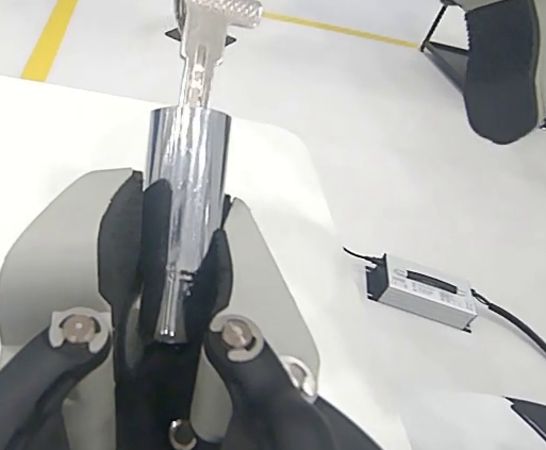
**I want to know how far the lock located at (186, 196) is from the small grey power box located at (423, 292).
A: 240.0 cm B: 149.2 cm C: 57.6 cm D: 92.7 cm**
B

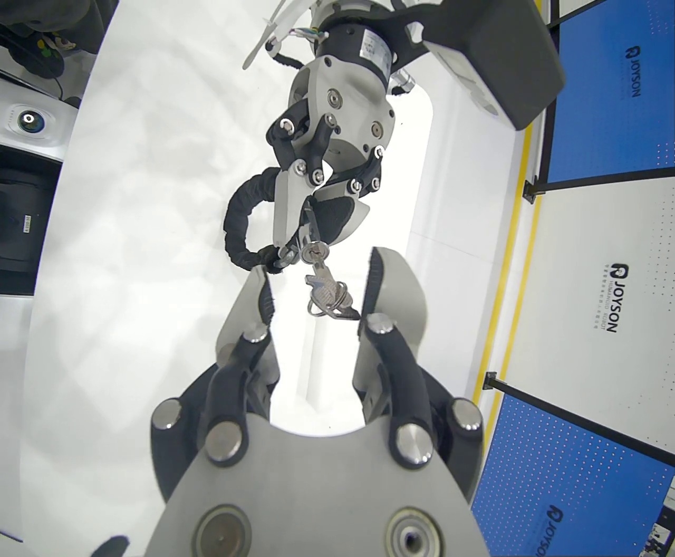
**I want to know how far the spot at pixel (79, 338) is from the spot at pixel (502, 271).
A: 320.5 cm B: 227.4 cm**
B

